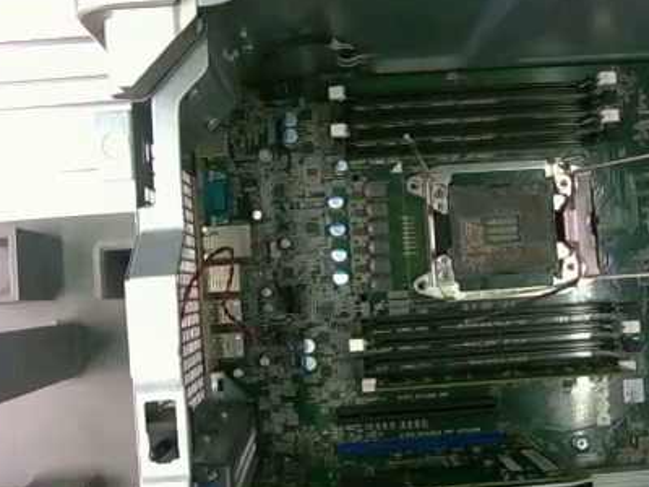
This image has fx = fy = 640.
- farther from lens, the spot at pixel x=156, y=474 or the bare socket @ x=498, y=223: the bare socket @ x=498, y=223
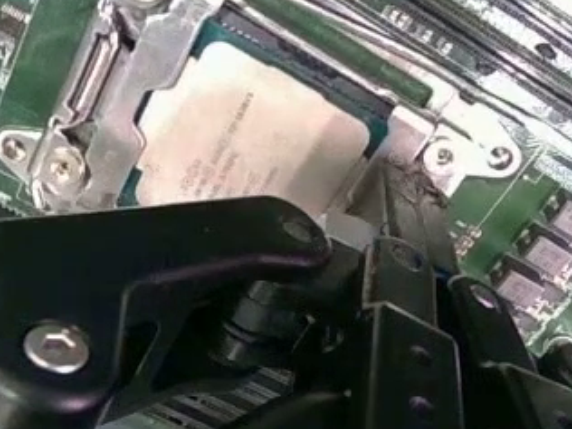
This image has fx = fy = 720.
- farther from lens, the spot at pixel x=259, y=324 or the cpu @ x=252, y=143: the cpu @ x=252, y=143
